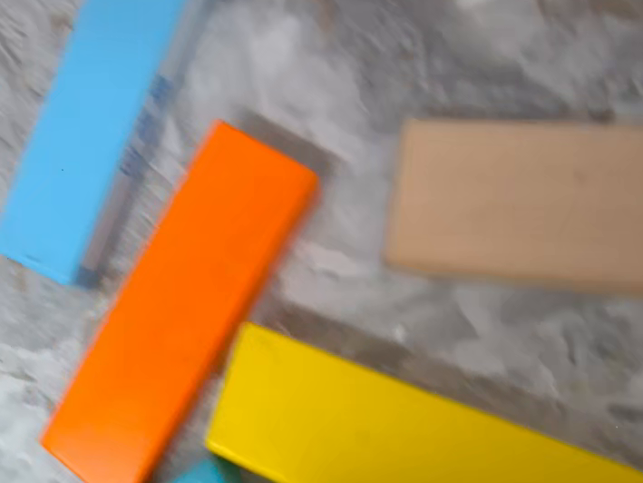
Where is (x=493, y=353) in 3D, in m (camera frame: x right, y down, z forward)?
(0.037, 0.025, 0.148)

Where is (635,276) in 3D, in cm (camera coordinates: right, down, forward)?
(5.9, 0.8, 13.5)

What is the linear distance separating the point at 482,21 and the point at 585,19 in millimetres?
21

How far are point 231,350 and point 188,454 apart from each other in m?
0.028

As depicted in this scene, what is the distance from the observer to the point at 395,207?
0.469 ft

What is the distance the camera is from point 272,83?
16.8cm

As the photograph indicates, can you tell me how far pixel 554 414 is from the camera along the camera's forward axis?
0.474 feet

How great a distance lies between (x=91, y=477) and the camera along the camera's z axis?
137 mm

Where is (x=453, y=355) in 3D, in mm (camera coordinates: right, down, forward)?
(29, 26, 149)

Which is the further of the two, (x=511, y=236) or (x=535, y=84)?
(x=535, y=84)

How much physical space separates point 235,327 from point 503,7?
94 mm

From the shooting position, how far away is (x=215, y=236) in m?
0.147

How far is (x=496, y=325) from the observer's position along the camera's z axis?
0.150m

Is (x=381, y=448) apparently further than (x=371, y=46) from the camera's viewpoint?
No

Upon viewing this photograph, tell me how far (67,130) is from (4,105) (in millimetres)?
37

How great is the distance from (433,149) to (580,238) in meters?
0.034

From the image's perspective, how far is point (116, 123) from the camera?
0.510ft

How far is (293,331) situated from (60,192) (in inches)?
2.75

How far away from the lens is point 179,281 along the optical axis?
0.145 meters

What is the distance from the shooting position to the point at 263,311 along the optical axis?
0.156 meters
